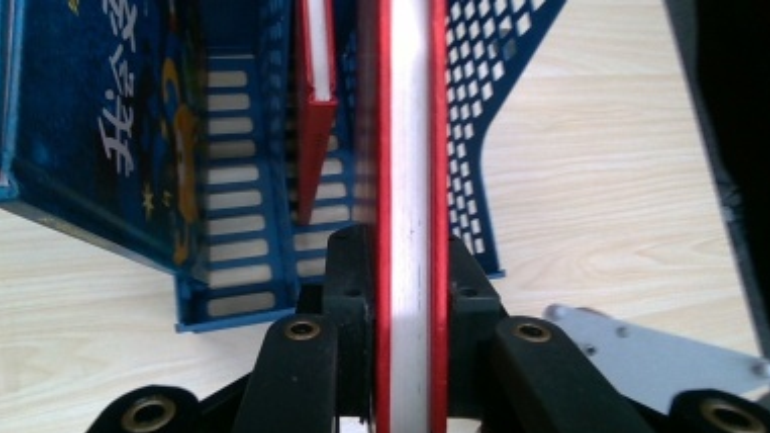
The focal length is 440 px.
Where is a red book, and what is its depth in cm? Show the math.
Location: (401, 114)
Opposite edges: (374, 241), (447, 241)
Span in pixels = 447 - 374 = 73 px
Actual span ~ 1.4 cm
Depth = focal length * actual span / span in pixels = 440 * 1.4 / 73 = 8.4 cm
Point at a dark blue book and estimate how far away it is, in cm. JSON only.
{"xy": [91, 156], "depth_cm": 14.3}
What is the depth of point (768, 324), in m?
1.176
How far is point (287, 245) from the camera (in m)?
0.356
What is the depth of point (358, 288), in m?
0.088
